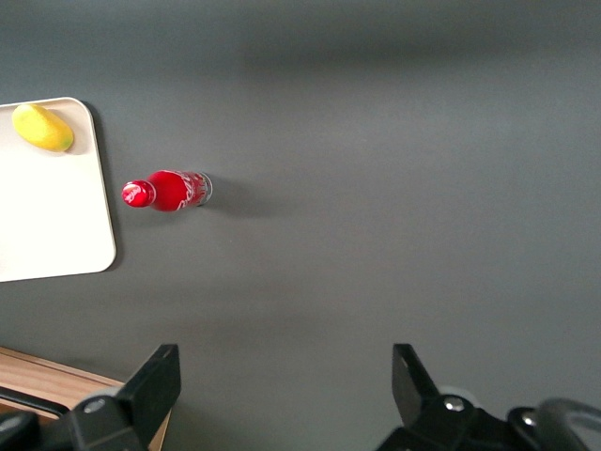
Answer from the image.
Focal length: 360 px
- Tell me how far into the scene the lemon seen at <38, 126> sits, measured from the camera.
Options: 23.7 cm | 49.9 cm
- 49.9 cm
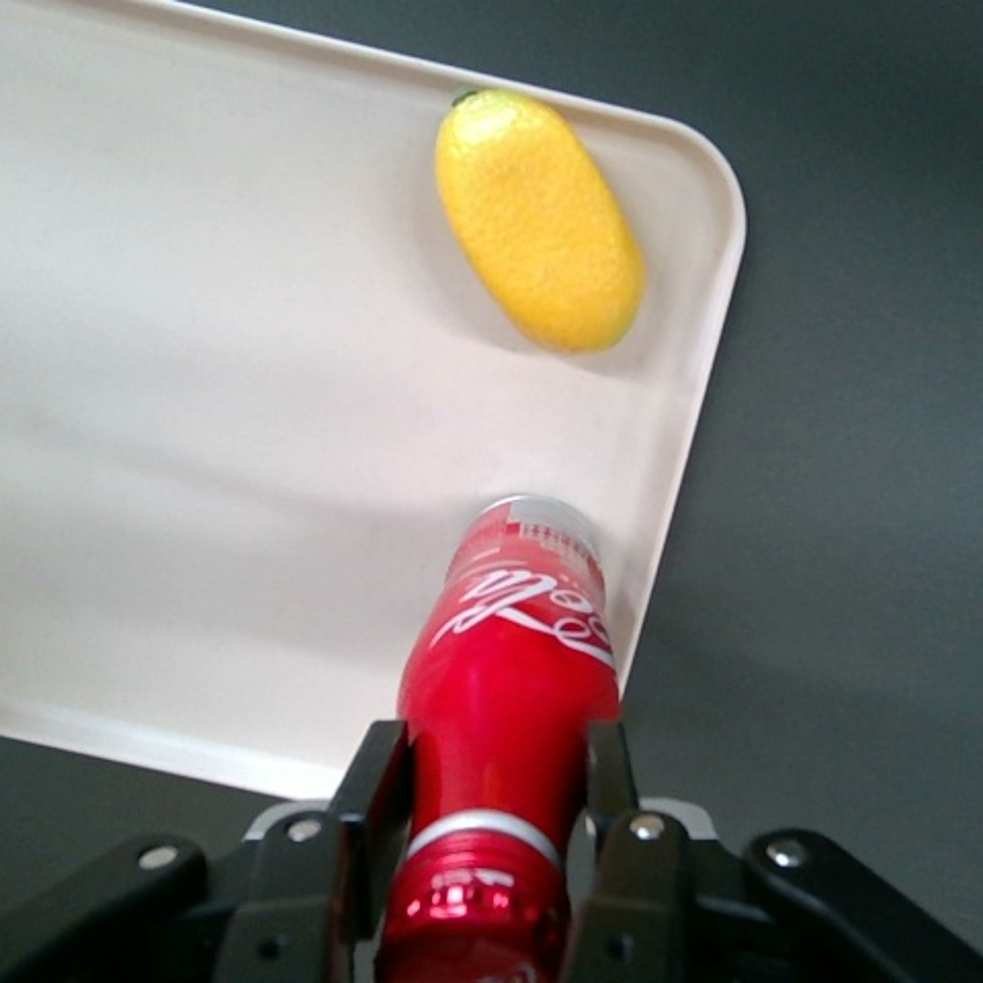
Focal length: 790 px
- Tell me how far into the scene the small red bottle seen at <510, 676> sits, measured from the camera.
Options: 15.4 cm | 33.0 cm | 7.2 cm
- 15.4 cm
